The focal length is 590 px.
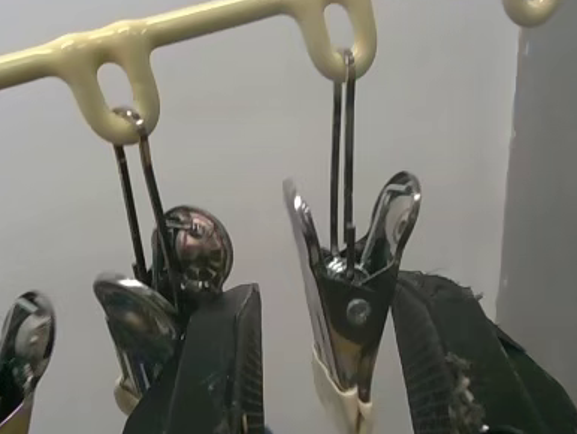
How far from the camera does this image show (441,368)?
7.3 cm

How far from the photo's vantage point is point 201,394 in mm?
70

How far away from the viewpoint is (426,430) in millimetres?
76

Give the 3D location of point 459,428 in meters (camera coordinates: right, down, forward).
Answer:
(0.020, 0.024, 0.066)

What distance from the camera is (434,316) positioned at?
8.2 centimetres

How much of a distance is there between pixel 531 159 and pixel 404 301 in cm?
68.9

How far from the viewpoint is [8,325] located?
0.512 ft

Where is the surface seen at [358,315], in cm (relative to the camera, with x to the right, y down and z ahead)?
(1.5, 2.1, 12.7)

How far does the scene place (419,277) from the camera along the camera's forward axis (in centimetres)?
9.5

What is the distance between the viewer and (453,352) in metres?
0.074

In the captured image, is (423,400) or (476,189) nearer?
(423,400)

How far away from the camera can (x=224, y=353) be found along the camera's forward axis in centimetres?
7.7

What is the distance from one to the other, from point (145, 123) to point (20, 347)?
0.069 m

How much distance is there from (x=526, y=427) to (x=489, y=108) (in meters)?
0.706

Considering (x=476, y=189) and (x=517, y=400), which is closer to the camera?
(x=517, y=400)

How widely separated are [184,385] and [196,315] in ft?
0.057

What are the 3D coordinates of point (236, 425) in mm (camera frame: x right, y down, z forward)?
(-6, 24, 67)

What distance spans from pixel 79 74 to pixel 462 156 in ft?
2.103

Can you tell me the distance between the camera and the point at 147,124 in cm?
15.7
